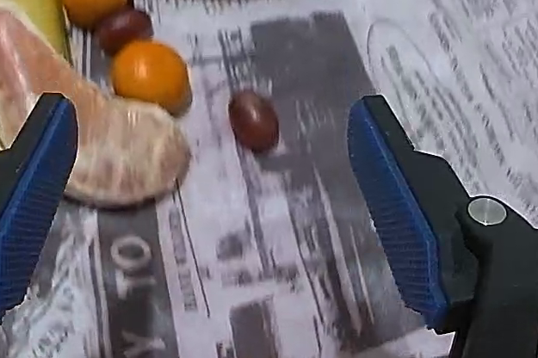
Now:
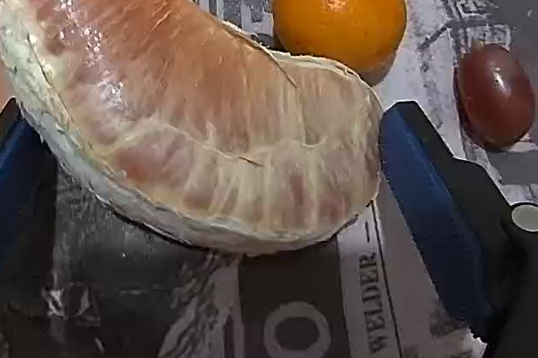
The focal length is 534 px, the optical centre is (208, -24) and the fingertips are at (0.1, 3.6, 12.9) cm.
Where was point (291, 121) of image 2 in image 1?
[115, 136]
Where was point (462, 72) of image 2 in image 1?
[230, 108]
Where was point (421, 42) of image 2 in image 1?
[207, 92]
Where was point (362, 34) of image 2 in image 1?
[156, 91]
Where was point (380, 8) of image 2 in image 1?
[167, 77]
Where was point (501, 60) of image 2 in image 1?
[252, 100]
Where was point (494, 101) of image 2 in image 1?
[248, 125]
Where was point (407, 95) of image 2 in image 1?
[198, 122]
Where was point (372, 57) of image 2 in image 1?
[167, 102]
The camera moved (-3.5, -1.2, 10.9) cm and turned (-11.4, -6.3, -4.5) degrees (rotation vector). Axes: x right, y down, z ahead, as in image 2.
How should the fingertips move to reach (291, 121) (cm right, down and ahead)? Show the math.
Same point in image 1: (115, 136)
Lens distortion: too large to triangulate
Depth by eye: about 10.0 cm
Right of the camera = (x - centre x) * depth / focal length = (291 - 208) * 10.0 / 534 = 1.6 cm
Down from the camera = (y - centre y) * depth / focal length = (121 - (-24)) * 10.0 / 534 = 2.7 cm
Offset = (right, down, depth) - fingertips = (1.6, 2.7, 10.0) - (0.1, 3.6, 12.9) = (1.5, -0.9, -2.9) cm
Would closing now pinch that exact spot? maybe
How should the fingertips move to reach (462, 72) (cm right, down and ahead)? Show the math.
Same point in image 1: (230, 108)
Lens distortion: too large to triangulate
Depth by eye: about 12.8 cm
Right of the camera: about 6.7 cm
Down from the camera: about 2.5 cm
Offset = (right, down, depth) - fingertips = (6.7, 2.5, 12.8) - (0.1, 3.6, 12.9) = (6.6, -1.1, -0.1) cm
Would closing now pinch that exact spot? no
